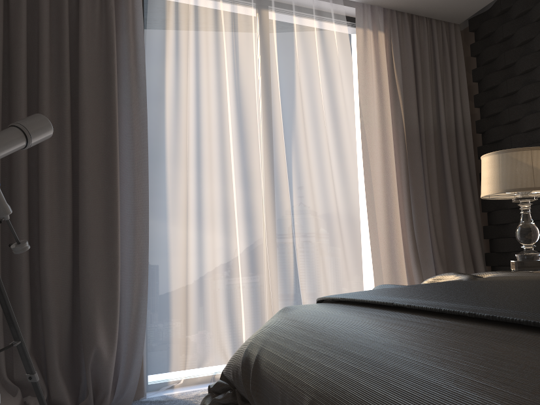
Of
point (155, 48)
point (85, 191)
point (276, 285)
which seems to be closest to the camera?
point (85, 191)

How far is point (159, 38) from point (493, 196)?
7.03 ft

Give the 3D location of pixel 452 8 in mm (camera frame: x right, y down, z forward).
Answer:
(1340, -1430, 4090)

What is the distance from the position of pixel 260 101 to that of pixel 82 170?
1.20m

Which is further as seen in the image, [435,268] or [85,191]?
[435,268]

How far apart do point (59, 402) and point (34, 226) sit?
0.86 meters

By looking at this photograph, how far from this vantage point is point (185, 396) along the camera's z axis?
3.23 metres

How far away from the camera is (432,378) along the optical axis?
2.83ft

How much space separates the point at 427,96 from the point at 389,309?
10.2 feet

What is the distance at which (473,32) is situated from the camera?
14.2ft

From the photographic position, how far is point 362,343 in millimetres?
1166

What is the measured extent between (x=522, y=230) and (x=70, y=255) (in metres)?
2.33

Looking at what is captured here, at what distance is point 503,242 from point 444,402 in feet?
11.1

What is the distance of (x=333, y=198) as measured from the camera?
149 inches

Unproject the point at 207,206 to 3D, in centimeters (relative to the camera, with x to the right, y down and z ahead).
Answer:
(-36, 2, 342)

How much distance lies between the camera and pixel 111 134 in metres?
3.15

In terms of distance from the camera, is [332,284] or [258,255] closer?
[258,255]

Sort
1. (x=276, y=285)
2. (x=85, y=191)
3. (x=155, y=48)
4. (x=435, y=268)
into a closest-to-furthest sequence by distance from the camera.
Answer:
(x=85, y=191) < (x=155, y=48) < (x=276, y=285) < (x=435, y=268)

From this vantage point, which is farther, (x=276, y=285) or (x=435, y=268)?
(x=435, y=268)

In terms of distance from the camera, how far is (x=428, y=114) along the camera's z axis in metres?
4.16

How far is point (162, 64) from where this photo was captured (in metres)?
3.42

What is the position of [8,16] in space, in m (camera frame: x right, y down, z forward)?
(-1.32, -0.95, 3.11)

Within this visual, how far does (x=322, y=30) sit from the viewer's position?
12.8 ft
